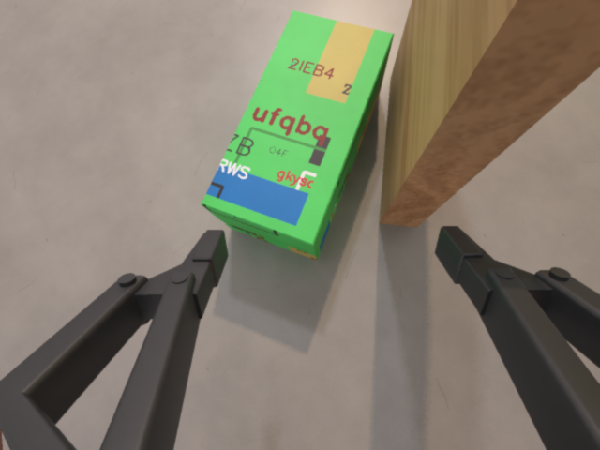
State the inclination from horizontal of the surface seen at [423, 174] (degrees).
90 deg

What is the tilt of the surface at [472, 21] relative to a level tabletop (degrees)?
90 deg

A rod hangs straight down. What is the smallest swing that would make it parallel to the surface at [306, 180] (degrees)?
90 deg

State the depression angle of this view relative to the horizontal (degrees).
75 deg

